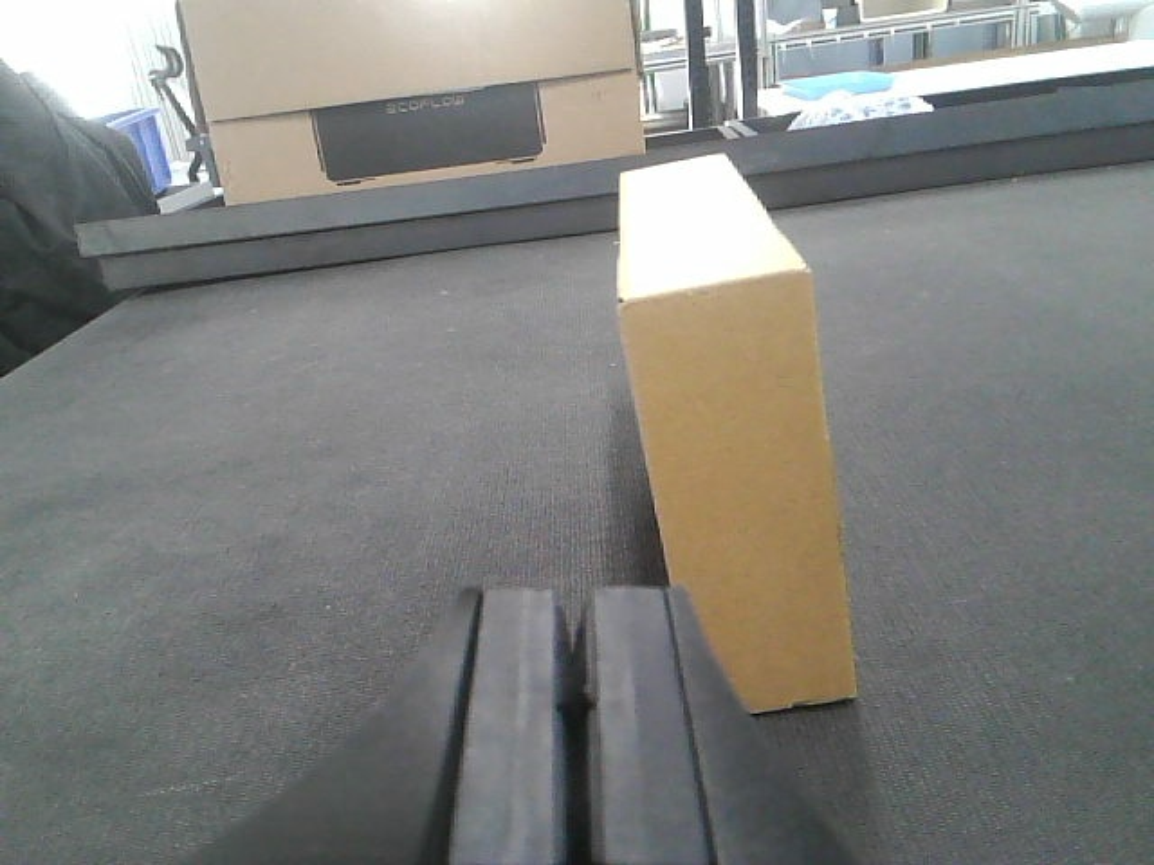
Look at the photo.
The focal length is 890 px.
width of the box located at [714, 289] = 5 centimetres
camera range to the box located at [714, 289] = 24 centimetres
